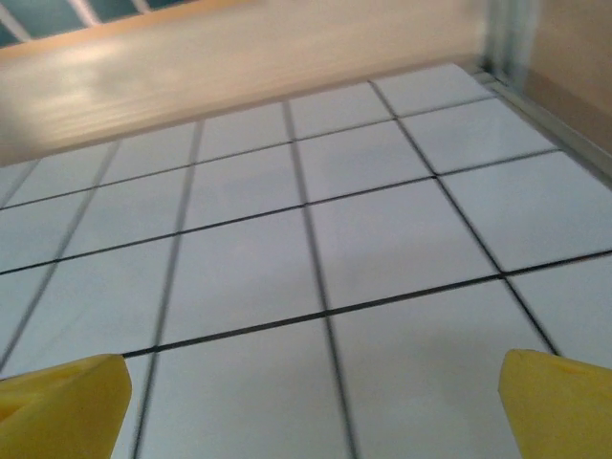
**Question:** Compute the depth of pixel column 358, row 174 in camera coordinates.
(A) 0.53 m
(B) 0.30 m
**Answer:** (B) 0.30 m

**Question:** Looking at this photo, what's the depth of pixel column 437, row 296?
(A) 0.21 m
(B) 0.43 m
(C) 0.10 m
**Answer:** (A) 0.21 m

**Question:** Which one is more in the foreground, pixel column 76, row 38 or pixel column 23, row 287?
(A) pixel column 23, row 287
(B) pixel column 76, row 38
**Answer:** (A) pixel column 23, row 287

**Question:** Find the distance between pixel column 572, row 82 and the camera.
(A) 0.36 m
(B) 0.20 m
**Answer:** (A) 0.36 m

**Question:** What is the distance between the camera and pixel column 556, row 106?
(A) 0.75 m
(B) 0.39 m
(C) 0.20 m
(D) 0.10 m
**Answer:** (B) 0.39 m

